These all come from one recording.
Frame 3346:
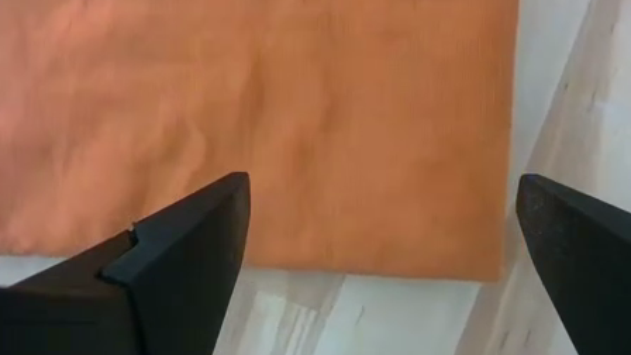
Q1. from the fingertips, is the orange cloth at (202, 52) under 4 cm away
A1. no

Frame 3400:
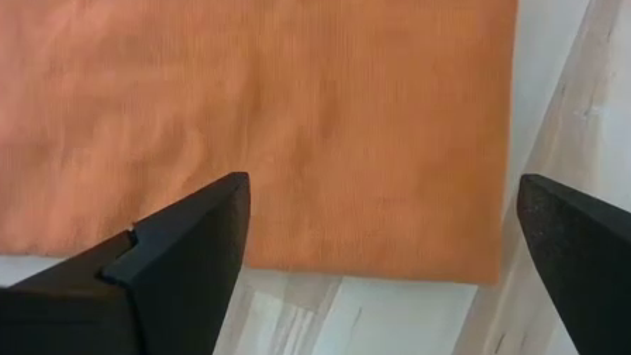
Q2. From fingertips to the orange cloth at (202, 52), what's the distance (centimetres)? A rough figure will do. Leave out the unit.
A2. 8

